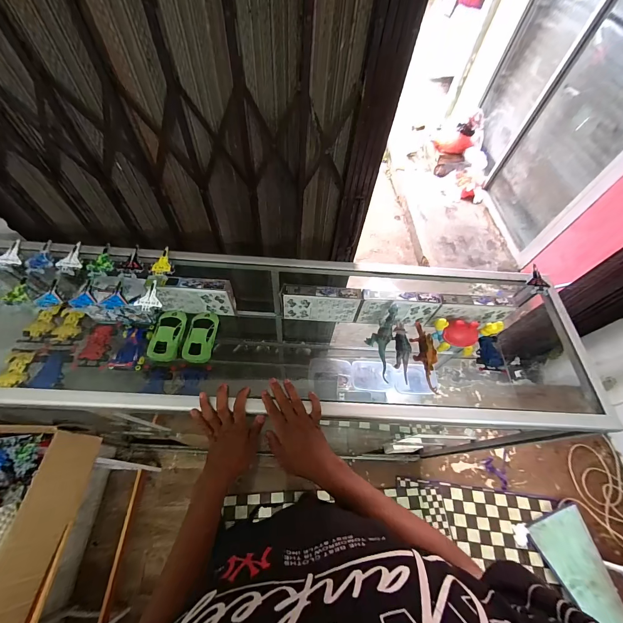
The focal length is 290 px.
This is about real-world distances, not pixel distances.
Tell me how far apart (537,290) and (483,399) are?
123.8 centimetres

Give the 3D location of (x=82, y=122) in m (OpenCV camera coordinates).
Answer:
(-0.540, -0.445, 0.675)

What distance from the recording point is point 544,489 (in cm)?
150.2

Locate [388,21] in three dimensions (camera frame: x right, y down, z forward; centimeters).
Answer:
(13.7, -51.8, 51.1)

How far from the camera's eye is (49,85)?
23.50 inches

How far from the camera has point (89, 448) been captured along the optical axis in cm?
79.9

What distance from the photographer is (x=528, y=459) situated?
159.6cm

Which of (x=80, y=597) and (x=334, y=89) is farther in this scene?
(x=80, y=597)

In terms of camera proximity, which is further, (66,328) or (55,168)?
(66,328)

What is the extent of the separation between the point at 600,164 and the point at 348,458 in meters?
2.56

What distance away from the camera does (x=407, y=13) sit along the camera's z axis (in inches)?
19.74

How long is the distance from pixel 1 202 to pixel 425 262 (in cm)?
248.5

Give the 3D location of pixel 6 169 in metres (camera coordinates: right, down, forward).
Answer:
(-0.809, -0.378, 0.759)

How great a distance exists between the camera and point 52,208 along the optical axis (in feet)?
2.86

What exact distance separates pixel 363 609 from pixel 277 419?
1.114ft

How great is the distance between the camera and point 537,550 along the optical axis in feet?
4.45

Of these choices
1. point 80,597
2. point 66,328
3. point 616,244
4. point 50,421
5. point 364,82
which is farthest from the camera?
point 616,244

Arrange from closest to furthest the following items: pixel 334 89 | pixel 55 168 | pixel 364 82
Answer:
1. pixel 364 82
2. pixel 334 89
3. pixel 55 168

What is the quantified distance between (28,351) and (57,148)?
55.7 centimetres

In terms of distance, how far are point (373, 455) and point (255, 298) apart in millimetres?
1003

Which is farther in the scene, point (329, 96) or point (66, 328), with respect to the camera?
point (66, 328)

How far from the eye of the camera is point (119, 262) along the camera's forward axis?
698 millimetres

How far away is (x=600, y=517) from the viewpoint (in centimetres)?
142.6
